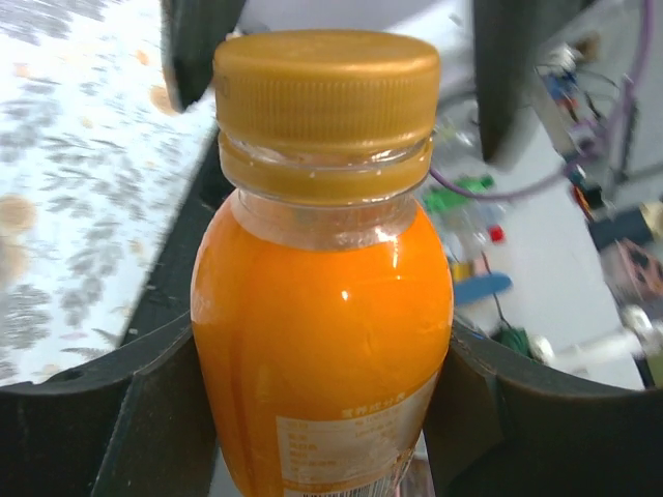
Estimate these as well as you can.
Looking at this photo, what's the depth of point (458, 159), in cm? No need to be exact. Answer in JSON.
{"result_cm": 78}
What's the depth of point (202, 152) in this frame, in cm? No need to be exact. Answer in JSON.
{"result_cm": 49}
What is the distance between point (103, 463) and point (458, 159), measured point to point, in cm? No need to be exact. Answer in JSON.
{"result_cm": 80}
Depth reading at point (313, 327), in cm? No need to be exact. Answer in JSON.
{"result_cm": 7}
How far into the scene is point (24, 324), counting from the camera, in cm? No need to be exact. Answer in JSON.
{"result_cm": 30}
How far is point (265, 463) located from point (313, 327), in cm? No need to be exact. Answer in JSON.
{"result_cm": 4}
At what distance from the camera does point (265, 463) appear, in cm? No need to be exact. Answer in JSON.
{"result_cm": 9}
